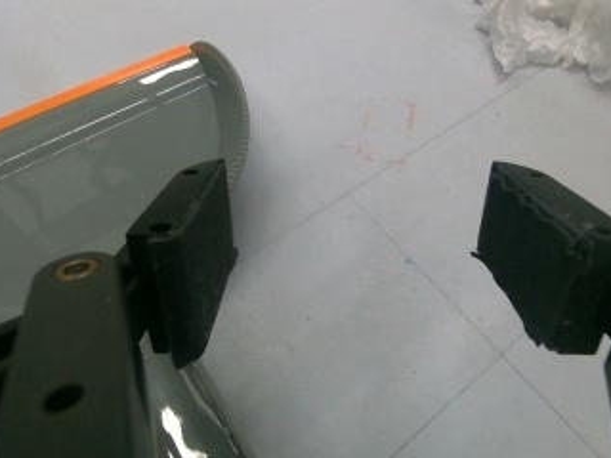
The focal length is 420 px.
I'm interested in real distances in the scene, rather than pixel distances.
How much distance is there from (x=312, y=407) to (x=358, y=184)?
99mm

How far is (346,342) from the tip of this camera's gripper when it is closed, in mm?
68

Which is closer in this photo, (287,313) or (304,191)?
(287,313)

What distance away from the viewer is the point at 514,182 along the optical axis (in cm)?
9.2

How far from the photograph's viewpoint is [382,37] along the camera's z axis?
0.807ft

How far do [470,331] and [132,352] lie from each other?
129mm

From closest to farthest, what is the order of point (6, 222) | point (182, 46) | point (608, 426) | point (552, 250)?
point (552, 250) < point (608, 426) < point (6, 222) < point (182, 46)

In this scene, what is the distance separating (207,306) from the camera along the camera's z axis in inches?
3.63

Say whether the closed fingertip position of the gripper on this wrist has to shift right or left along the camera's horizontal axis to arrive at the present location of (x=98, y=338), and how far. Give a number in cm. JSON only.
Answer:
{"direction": "left", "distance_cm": 4.3}

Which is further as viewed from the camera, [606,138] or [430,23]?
[430,23]

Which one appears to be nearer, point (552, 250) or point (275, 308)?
point (552, 250)

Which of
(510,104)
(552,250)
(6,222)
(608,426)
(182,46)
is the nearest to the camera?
(552,250)

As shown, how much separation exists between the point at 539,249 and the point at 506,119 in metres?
0.151

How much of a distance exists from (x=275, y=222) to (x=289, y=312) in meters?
0.042

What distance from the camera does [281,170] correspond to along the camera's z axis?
199mm

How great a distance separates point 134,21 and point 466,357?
269 millimetres

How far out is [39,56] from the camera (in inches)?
9.85

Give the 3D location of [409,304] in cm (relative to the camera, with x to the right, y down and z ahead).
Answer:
(4.1, 3.0, 16.2)

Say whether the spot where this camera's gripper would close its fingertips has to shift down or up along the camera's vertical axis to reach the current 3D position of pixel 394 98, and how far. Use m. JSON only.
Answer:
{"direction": "up", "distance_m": 0.066}

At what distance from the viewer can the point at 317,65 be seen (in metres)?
0.236

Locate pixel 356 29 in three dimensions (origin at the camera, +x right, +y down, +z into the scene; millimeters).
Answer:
(31, -122, 251)

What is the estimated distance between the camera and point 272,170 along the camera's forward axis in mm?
200

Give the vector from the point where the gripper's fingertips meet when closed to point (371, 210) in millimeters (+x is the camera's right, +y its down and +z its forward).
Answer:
(18, -4, 78)

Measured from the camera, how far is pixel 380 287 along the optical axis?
16.7cm

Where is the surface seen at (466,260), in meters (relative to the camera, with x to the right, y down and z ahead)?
(0.068, 0.013, 0.170)

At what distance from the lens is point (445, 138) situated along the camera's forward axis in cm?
20.4

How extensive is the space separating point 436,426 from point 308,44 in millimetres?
212
